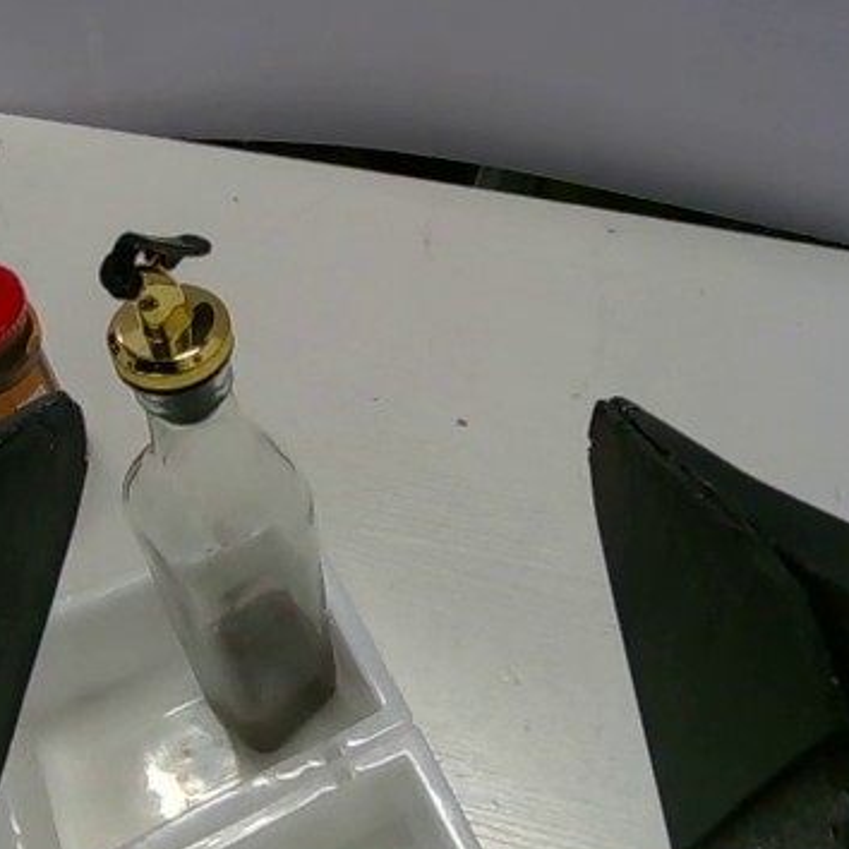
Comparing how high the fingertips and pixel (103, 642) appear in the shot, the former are higher.
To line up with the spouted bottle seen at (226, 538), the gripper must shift left.
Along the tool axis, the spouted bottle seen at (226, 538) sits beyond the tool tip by 2.3 inches.
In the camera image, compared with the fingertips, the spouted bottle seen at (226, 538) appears lower.
